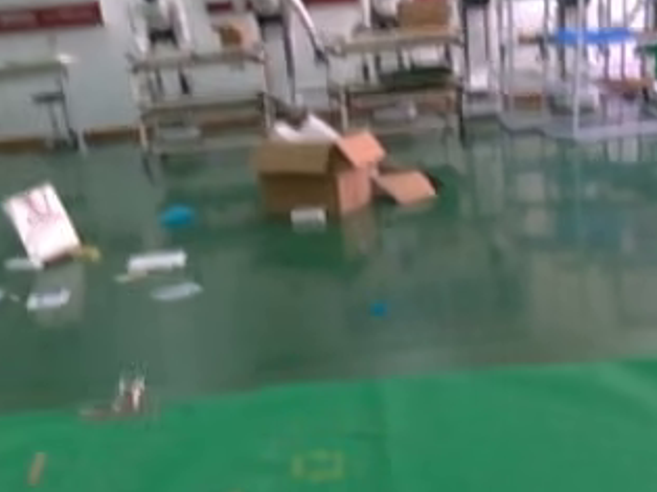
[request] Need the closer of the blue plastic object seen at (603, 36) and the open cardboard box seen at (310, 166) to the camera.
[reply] The open cardboard box
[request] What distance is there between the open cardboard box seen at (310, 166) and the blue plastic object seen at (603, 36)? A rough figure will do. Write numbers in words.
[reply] Three hundred forty-one centimetres
